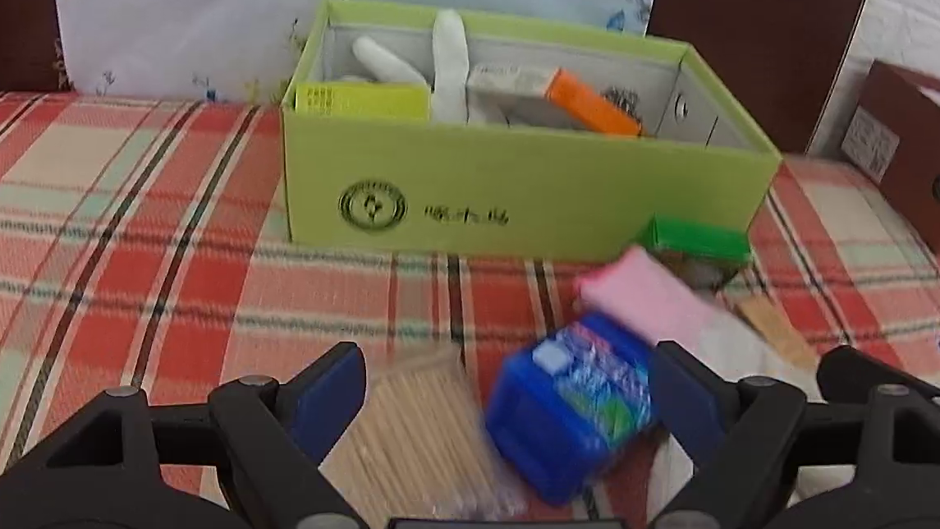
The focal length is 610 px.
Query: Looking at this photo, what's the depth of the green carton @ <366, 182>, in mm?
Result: Its depth is about 305 mm.
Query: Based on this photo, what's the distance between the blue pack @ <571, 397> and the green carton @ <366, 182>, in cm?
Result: Roughly 15.3 cm in a straight line.
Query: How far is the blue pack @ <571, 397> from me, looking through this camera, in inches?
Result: 8.6 in from the camera.
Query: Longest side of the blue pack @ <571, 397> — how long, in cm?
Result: Probably 7.4 cm.
